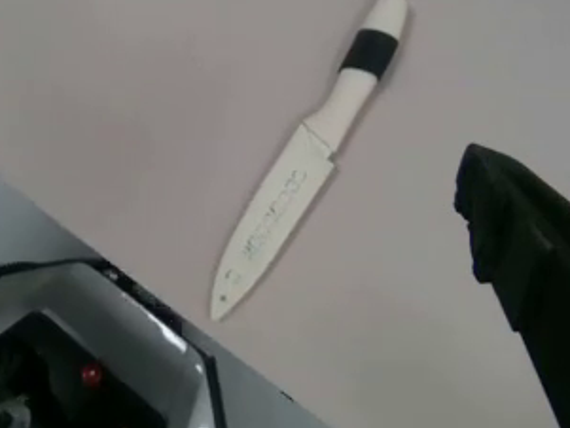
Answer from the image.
From the camera, how far is the surface at <216, 154>? Report lengths in inches. Reply in plain English. Its depth is about 13.3 in.
How far is the surface at <14, 105> from where the picture was taken? Report lengths in inches. Reply in plain English. Somewhere near 13.9 in.
How far does the surface at <540, 105> lie from the point of view of this shot? Report lengths in inches. Reply in plain English. Close to 13.0 in.
distance from camera to the surface at <169, 243>? Report lengths in inches. Reply in plain English. Close to 13.1 in.
The surface at <481, 330> is how far from the camera? Report lengths in inches. Reply in plain English. About 12.5 in.
how far away is the surface at <372, 319> from the camera in this shot
Report lengths in inches. Reply in plain English. It's 12.6 in away.
